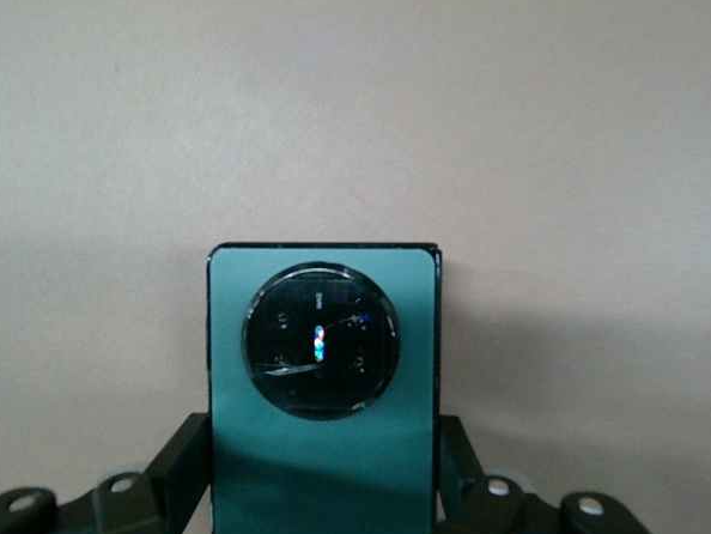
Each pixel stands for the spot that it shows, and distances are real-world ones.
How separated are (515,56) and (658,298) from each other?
10.0cm

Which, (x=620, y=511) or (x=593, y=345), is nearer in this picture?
(x=620, y=511)

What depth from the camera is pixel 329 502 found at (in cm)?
14.1

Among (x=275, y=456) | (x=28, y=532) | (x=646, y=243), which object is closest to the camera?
(x=28, y=532)

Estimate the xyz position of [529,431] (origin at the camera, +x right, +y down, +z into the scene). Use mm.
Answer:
(63, 60, 167)

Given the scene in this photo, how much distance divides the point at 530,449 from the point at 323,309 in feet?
0.32

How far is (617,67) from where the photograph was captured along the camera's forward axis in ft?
0.53

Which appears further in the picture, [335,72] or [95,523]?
[335,72]

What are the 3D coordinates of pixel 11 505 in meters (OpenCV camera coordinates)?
(-0.074, 0.052, 0.100)

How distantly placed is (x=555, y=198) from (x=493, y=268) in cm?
3.3

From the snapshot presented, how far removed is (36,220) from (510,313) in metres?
0.18

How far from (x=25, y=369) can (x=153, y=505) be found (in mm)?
111

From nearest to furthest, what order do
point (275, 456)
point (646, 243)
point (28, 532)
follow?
point (28, 532) < point (275, 456) < point (646, 243)

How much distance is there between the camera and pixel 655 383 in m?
0.16

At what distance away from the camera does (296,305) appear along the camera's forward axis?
133mm

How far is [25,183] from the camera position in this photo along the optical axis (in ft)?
0.57

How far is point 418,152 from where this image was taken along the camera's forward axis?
167mm

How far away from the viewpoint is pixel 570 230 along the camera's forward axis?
0.16m

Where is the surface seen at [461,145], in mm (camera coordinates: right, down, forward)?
(38, -44, 166)

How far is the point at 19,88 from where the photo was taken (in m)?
0.17

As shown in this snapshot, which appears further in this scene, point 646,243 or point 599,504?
point 646,243

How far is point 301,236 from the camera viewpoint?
6.68 inches

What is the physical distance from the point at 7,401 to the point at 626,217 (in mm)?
241
